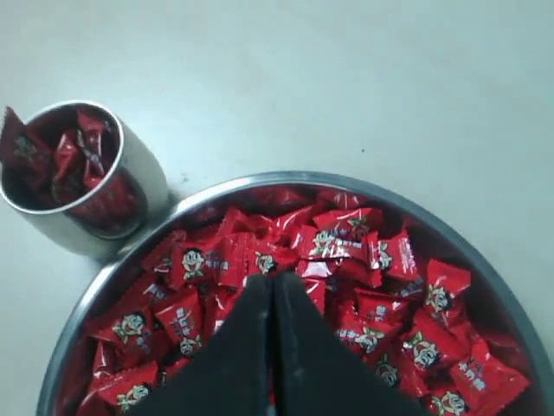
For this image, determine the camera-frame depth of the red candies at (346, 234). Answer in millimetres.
233 mm
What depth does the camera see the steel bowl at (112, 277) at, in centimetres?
23.0 cm
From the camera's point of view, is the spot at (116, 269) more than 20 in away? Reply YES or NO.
NO
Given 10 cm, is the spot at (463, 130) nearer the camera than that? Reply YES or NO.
NO
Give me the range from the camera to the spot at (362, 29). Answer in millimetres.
333 mm
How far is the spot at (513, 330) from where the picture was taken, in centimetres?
19.3 cm
